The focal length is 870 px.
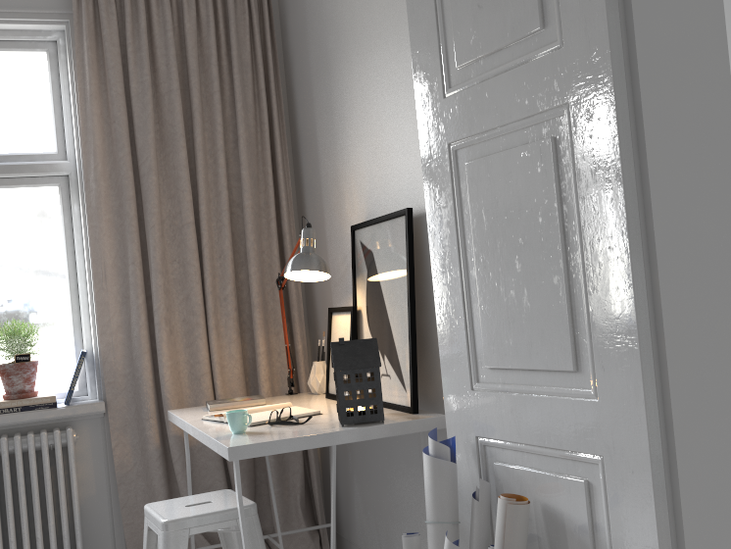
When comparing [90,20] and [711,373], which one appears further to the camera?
[90,20]

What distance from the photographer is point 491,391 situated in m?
2.06

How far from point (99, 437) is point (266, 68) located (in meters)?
1.69

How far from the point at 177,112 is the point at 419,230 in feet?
4.46

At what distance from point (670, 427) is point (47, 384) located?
2.63 m

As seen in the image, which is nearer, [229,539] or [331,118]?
[229,539]

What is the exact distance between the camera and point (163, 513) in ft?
8.75

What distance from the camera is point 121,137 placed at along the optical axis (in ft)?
11.2

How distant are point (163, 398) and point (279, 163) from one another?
108cm

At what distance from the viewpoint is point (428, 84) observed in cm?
219

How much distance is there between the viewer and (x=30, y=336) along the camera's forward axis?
3.43m

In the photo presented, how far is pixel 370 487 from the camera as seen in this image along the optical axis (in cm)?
323

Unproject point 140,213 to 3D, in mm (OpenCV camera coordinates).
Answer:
(-915, -249, 3517)

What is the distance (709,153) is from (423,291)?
3.59ft

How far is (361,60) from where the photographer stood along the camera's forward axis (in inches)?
118

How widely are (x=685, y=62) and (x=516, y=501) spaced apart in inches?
39.2

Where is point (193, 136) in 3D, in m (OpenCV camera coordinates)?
(-0.71, -0.57, 3.56)

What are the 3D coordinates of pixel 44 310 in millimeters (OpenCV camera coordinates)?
(-1314, 146, 3526)

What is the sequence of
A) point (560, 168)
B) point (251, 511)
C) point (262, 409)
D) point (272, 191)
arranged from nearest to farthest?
point (560, 168)
point (251, 511)
point (262, 409)
point (272, 191)

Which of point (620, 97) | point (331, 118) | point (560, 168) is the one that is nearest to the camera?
point (620, 97)

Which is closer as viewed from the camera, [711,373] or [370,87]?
[711,373]

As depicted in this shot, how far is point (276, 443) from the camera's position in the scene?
2.31 metres

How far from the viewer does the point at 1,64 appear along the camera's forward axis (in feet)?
11.6
